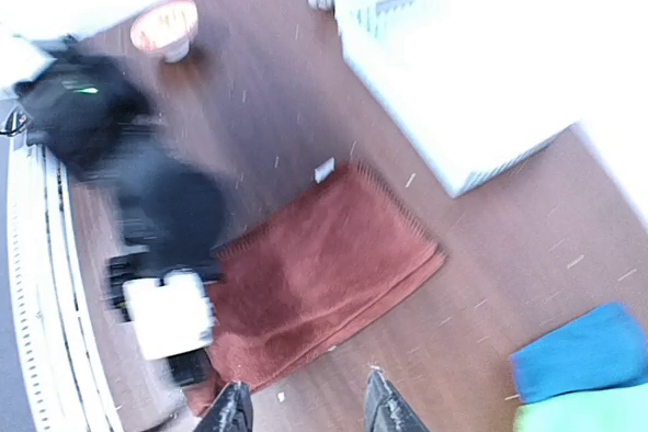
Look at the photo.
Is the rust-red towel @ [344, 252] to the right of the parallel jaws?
yep
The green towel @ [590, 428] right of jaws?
yep
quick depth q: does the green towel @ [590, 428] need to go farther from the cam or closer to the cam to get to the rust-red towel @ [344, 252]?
farther
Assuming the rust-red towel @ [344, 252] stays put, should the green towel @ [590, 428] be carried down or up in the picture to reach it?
up
